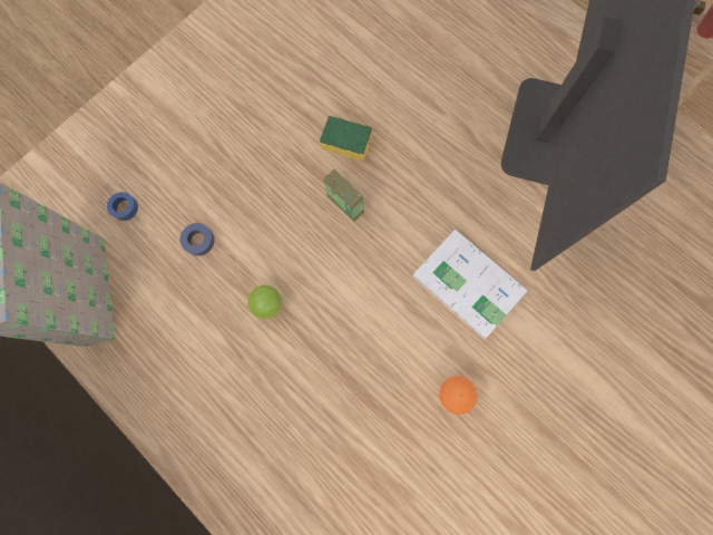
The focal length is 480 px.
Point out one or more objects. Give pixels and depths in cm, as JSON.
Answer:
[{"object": "box", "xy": [344, 195], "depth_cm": 85.9}, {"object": "monitor", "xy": [602, 119], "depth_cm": 67.0}, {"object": "book", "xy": [469, 283], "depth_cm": 88.6}, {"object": "sponge", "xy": [345, 138], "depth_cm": 94.0}]

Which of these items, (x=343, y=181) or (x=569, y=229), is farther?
(x=343, y=181)

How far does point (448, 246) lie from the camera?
0.904 meters

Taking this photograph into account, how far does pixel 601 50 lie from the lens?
69.4 cm

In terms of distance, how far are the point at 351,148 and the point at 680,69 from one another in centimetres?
56.1

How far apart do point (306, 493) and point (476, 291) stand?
1.510 feet

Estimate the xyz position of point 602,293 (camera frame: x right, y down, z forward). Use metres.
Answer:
(0.452, 0.048, 0.890)

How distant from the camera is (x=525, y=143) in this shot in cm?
95.4

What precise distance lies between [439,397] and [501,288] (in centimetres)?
22.8

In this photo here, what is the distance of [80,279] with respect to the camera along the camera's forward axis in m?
0.829

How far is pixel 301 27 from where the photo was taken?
3.422ft

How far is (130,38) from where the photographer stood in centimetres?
203.2

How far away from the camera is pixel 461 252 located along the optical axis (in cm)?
90.0

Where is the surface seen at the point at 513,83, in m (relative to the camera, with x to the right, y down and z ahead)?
(0.322, -0.380, 0.996)

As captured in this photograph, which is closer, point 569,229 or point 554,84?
point 569,229

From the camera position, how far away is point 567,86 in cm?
81.2

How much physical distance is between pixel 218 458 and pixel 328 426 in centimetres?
19.8

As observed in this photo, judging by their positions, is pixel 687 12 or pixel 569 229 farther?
pixel 569 229
